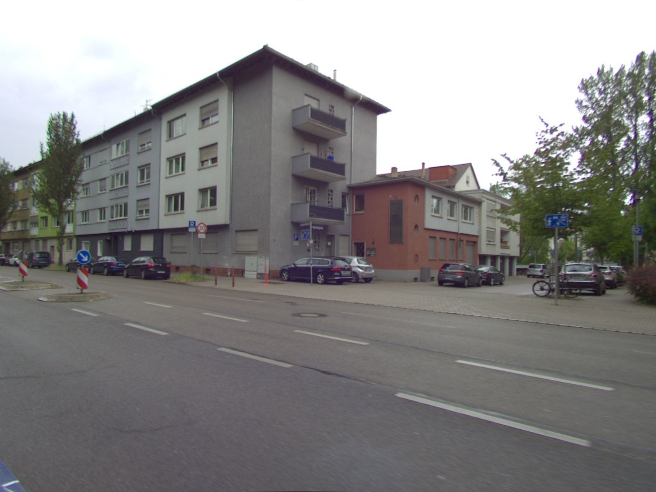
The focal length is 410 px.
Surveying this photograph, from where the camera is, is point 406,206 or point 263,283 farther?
point 406,206

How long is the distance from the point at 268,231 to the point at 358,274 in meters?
5.89

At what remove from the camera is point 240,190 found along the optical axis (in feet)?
86.3

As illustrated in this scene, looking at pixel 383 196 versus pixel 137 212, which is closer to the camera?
pixel 383 196

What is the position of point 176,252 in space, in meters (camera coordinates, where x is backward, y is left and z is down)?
(-31.47, 11.96, 0.52)

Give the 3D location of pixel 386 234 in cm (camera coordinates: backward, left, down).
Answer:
(-2860, -400, -75)

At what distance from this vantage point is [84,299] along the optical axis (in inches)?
459

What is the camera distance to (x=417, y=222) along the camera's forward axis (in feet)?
93.9

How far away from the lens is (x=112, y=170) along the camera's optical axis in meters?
38.8

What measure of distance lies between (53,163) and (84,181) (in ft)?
20.6

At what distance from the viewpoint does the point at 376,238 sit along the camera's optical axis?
29.1 meters

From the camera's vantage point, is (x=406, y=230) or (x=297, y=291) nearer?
(x=297, y=291)

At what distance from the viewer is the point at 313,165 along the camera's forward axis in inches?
990

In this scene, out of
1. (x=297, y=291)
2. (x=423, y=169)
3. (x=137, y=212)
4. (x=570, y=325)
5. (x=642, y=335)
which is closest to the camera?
(x=642, y=335)

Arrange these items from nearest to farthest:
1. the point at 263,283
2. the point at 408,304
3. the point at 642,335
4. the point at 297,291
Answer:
the point at 642,335, the point at 408,304, the point at 297,291, the point at 263,283

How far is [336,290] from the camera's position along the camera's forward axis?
19.0 m

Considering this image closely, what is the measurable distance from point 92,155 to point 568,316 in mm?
45566

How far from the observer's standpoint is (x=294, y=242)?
25.8 metres

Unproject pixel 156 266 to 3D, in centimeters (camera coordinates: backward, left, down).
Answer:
(-2501, 1076, 123)

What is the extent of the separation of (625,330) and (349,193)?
22.0 meters

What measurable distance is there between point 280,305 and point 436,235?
71.2 feet

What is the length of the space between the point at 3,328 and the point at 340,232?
2334cm

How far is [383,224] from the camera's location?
28717 millimetres
